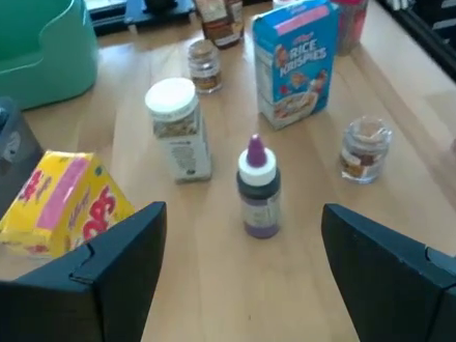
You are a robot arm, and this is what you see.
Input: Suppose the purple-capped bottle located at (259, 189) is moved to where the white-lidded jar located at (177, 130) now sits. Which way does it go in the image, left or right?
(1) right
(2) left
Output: 2
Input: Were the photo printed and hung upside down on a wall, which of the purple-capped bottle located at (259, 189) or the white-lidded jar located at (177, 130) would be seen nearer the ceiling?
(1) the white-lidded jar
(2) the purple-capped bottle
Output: 2
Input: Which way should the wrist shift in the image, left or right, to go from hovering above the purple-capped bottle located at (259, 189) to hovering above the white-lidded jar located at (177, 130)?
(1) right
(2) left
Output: 2
